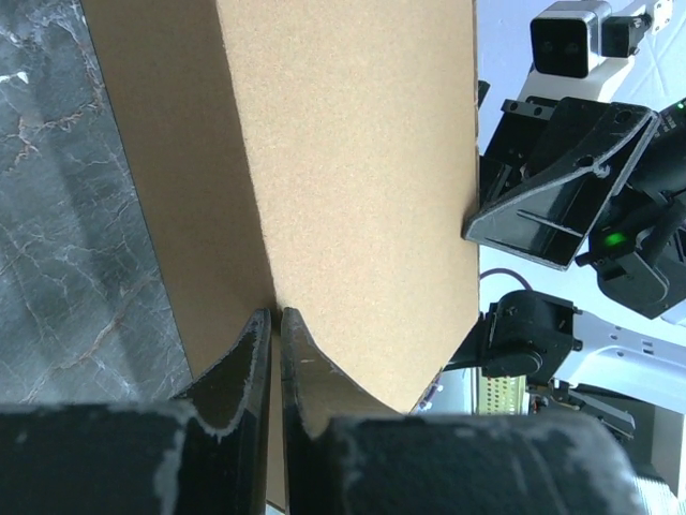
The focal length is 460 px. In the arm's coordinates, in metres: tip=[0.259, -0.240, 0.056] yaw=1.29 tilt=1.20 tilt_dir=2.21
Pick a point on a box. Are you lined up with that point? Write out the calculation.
Box: pixel (296, 104)
Where the gripper would land, going straight down: (208, 309)
Error right in the image ≈ -0.002 m
Error up in the image ≈ 0.065 m
Image right, in the arm's axes = (cos(yaw), sin(yaw)) = (cos(1.29), sin(1.29)) = (0.277, 0.961)
Image up, in the arm's axes = (-sin(yaw), cos(yaw)) = (-0.961, 0.277)
Move = error right × image right + error up × image up = -0.002 × (0.277, 0.961) + 0.065 × (-0.961, 0.277) = (-0.063, 0.016) m
Goal = tip + move = (0.259, -0.240) + (-0.063, 0.016) = (0.196, -0.224) m
Distance to move = √((-0.063)² + 0.016²) = 0.065 m
Lined up (within 0.02 m)? 0.065 ≥ 0.02, so no
